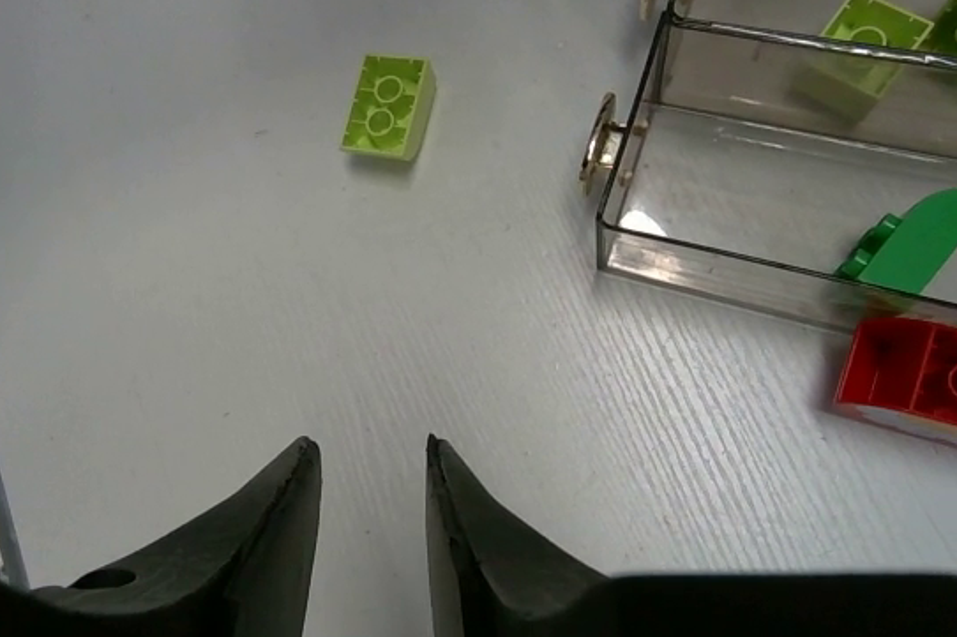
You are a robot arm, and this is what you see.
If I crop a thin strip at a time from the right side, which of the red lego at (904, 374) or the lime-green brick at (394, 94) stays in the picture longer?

the lime-green brick

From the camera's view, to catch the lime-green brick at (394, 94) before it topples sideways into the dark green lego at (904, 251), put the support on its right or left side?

right

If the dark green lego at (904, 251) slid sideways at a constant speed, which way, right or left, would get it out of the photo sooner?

right

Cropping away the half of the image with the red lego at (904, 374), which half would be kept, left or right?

left

